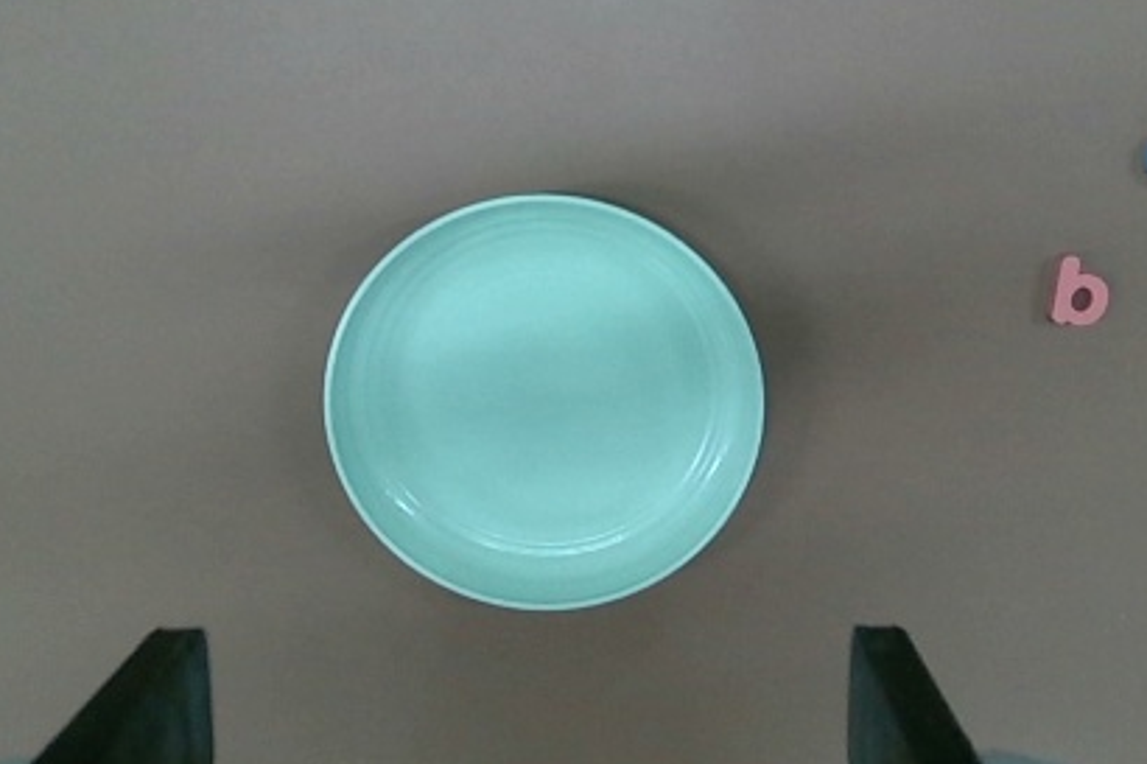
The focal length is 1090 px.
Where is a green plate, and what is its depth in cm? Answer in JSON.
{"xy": [546, 368], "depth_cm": 50.6}
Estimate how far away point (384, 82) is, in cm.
48.4
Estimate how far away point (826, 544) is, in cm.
53.0
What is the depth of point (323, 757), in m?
0.552
